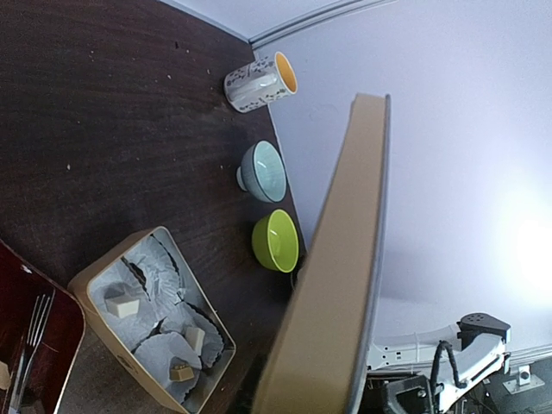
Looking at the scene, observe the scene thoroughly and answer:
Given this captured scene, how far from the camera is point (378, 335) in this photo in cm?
77.8

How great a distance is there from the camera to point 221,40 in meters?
0.536

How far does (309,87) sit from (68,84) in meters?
0.581

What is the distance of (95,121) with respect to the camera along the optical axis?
27.0cm

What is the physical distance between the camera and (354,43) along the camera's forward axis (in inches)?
24.47

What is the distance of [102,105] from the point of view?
280 mm

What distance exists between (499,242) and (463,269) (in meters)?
0.118

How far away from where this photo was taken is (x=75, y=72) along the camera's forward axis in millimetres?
245

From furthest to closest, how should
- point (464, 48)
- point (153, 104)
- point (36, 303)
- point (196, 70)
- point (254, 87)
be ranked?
point (464, 48), point (254, 87), point (196, 70), point (153, 104), point (36, 303)

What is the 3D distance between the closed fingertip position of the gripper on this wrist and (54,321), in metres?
0.234

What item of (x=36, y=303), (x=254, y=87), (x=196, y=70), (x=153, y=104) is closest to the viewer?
(x=36, y=303)

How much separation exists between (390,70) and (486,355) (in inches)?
24.82

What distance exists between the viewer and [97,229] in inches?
10.24

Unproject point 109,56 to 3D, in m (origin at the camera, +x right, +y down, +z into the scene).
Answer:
(-0.223, -0.203, 0.288)

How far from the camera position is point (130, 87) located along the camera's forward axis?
319mm

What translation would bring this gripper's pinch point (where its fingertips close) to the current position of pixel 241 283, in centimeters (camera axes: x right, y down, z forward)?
(-7.0, 5.9, 37.4)

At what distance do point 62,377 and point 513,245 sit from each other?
0.868 meters

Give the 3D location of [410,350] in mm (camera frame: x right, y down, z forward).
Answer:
(242, 257, 477)

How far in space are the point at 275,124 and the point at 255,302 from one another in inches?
18.84

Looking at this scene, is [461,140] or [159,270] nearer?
[159,270]

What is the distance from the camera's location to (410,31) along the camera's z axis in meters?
0.559

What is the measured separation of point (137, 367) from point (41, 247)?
143mm

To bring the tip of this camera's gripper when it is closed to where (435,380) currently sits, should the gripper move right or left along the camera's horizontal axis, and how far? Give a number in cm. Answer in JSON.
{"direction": "right", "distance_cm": 20.7}

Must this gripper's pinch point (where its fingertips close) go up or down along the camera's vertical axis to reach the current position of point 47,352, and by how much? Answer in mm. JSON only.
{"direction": "down", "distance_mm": 68}

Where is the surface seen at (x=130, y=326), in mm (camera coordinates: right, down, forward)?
(-162, 118, 264)

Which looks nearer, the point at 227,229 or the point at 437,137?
the point at 227,229

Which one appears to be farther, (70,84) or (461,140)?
(461,140)
